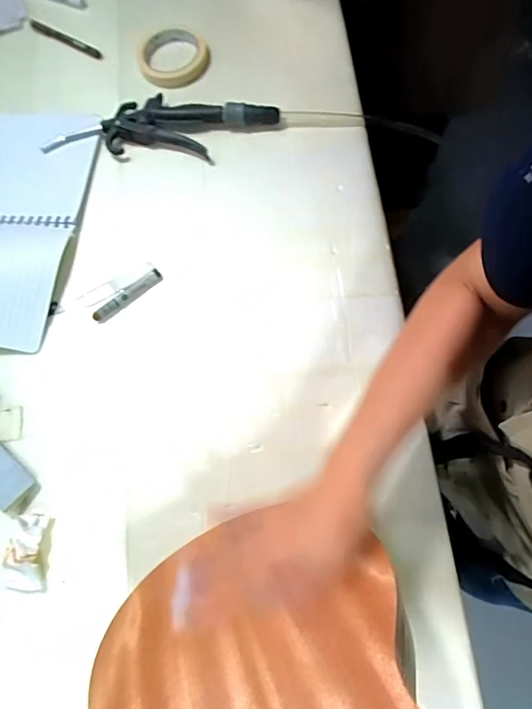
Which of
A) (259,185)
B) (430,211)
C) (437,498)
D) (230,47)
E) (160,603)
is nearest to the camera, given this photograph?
(160,603)

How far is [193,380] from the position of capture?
19.50 inches

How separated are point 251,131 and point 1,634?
645mm

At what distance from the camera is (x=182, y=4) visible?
648mm

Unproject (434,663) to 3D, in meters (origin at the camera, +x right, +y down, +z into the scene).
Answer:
(0.157, 0.290, 0.400)

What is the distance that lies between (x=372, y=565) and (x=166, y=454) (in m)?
0.254

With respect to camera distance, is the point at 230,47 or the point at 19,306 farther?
the point at 230,47

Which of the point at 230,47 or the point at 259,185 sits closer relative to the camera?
the point at 259,185

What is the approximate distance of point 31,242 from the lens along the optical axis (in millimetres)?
533

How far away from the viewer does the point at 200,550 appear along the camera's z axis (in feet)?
1.198

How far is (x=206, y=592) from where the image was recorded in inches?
12.97

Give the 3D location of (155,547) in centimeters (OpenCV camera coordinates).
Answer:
(-11.3, 19.7, 43.6)

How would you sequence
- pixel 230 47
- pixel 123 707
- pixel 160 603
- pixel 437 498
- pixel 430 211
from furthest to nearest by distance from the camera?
pixel 430 211 → pixel 230 47 → pixel 437 498 → pixel 160 603 → pixel 123 707

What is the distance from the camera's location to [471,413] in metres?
0.452

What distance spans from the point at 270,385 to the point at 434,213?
3.669 feet

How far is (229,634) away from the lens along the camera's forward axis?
29.7 cm

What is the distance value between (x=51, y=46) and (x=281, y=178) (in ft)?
1.401

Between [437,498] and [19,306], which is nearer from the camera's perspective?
[437,498]

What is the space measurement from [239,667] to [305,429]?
23.1cm

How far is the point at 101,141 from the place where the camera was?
56.7cm

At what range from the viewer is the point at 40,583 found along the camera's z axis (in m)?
0.435

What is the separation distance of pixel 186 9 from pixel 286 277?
1.547 feet

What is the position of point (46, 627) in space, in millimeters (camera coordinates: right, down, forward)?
(-220, 274, 428)
